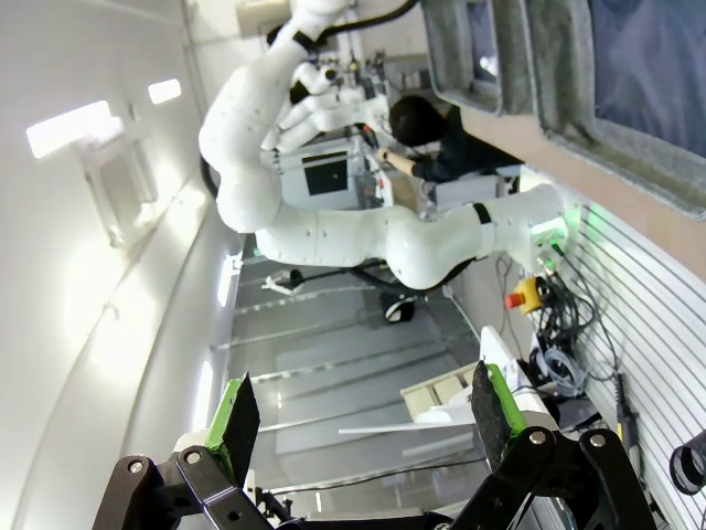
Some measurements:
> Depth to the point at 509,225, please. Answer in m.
0.779 metres.
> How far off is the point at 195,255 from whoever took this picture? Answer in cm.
365.5 centimetres.
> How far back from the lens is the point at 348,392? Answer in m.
3.603 metres.
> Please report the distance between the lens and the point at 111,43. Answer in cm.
258.0 centimetres.
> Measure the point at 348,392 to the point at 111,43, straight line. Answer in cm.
377.9 centimetres.
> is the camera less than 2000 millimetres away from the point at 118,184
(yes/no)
No.
